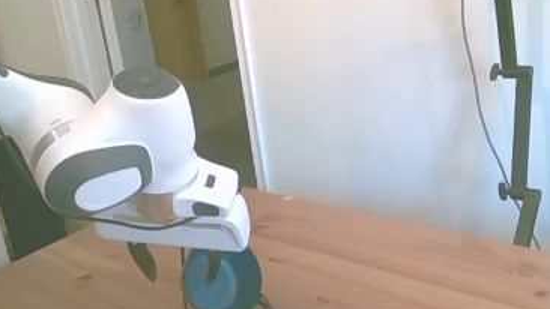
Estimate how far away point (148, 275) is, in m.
0.822
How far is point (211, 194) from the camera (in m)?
0.695
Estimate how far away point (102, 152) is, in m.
0.592
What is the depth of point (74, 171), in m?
0.579
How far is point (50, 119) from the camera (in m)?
0.623
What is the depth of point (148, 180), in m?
0.632
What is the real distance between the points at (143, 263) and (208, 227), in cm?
13.5
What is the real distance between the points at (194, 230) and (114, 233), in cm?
10.9
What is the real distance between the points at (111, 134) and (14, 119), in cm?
13.0
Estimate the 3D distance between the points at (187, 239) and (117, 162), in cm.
19.8
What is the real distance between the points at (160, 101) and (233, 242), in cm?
23.2
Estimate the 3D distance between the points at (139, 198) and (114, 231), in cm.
10.6
